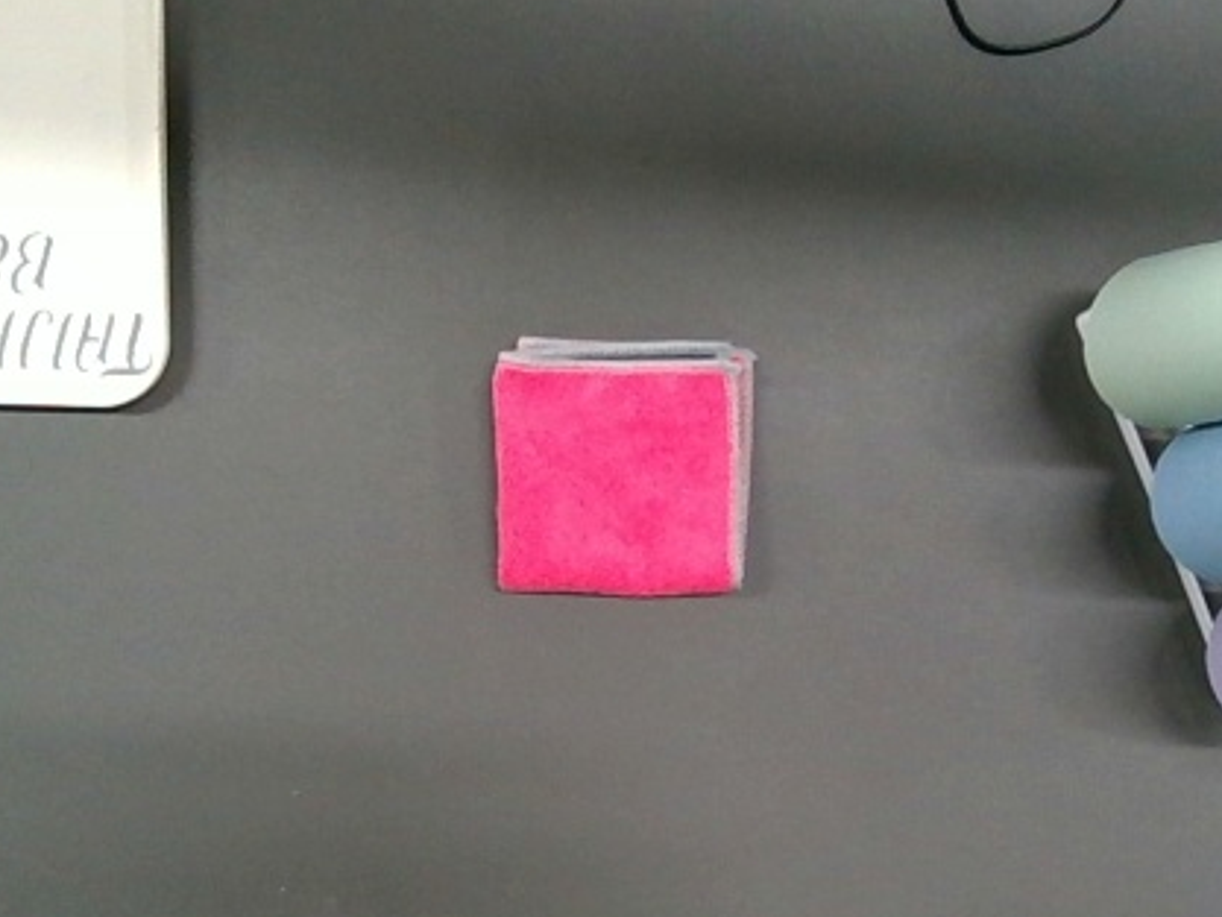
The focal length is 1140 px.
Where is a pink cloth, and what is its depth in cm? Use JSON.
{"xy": [622, 437], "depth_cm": 54.6}
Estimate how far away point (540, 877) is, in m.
0.587
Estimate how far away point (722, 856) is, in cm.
58.5
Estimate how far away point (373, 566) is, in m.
0.571
